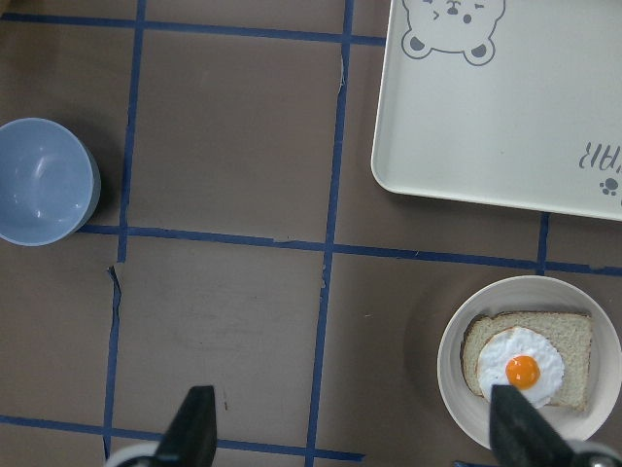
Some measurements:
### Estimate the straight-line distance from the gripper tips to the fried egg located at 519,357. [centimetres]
39.1 cm

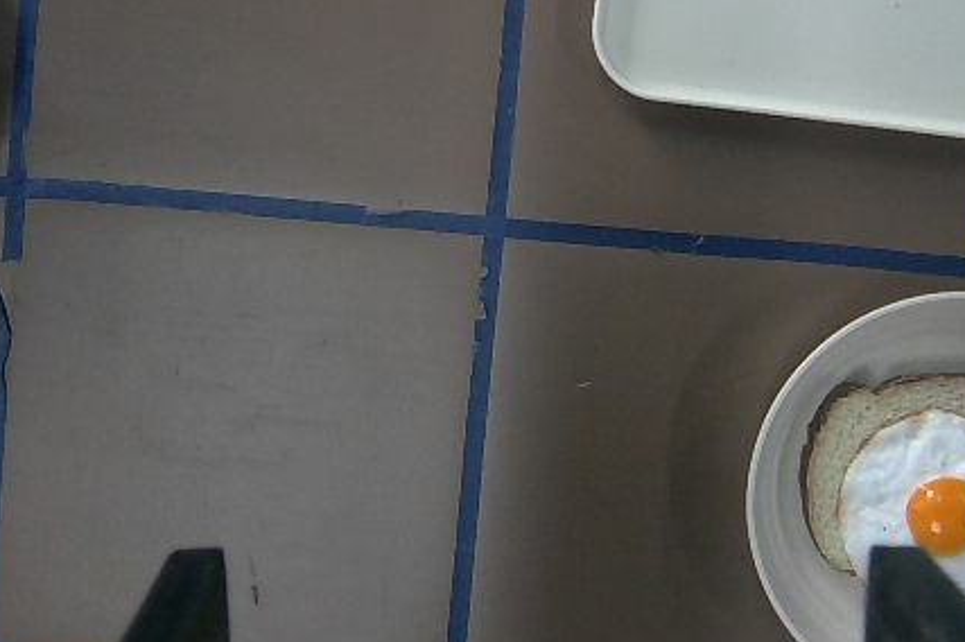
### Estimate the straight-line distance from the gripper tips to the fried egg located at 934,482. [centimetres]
39.0 cm

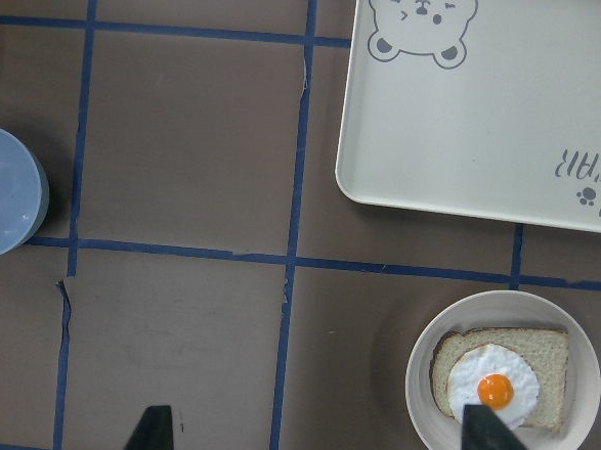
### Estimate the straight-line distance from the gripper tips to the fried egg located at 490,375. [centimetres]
39.0 cm

